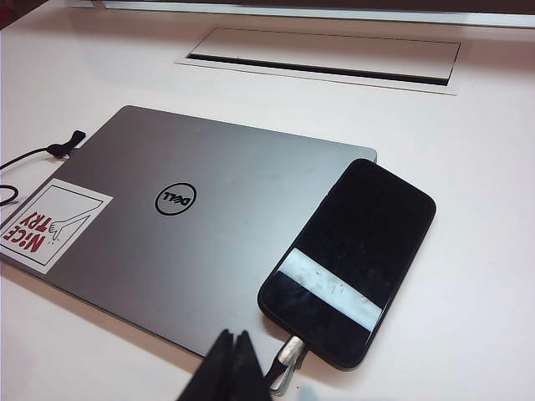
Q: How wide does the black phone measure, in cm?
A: Roughly 8.0 cm
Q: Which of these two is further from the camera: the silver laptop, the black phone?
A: The silver laptop
